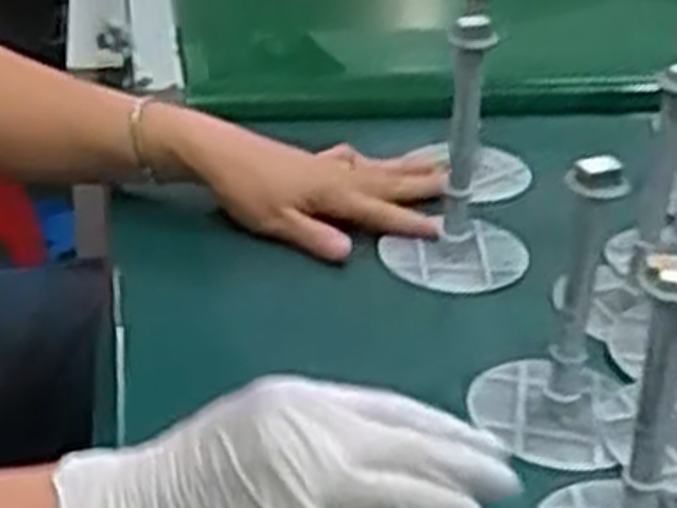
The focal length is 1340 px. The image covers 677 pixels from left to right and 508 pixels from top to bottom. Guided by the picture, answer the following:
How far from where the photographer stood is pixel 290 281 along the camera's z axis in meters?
0.902

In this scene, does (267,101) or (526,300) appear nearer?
(526,300)

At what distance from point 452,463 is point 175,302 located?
0.417m

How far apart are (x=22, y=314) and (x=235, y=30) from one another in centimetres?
66.8

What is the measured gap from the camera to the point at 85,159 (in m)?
0.950

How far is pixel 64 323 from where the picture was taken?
1.009 metres

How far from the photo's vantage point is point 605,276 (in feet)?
2.808

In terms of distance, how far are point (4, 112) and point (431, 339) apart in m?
0.334

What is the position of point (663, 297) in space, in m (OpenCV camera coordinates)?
(0.138, 0.018, 0.590)

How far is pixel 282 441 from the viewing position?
54.0cm

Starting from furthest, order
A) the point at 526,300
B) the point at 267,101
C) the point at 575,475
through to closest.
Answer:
the point at 267,101
the point at 526,300
the point at 575,475

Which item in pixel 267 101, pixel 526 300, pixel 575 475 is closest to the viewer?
pixel 575 475

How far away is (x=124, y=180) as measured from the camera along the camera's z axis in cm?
96.3

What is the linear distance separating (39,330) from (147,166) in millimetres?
164

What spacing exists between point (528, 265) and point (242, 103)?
33.2 centimetres

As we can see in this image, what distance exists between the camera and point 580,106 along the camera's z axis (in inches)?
46.16

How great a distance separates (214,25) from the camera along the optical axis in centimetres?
157.5

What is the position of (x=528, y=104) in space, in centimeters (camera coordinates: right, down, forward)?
(15.9, -12.6, 114.6)

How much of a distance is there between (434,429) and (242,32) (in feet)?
3.648

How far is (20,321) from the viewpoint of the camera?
1.012 metres

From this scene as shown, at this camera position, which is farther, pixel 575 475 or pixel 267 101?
pixel 267 101

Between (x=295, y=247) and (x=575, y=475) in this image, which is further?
(x=295, y=247)

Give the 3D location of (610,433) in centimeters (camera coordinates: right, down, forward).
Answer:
(14.3, 9.4, 73.0)
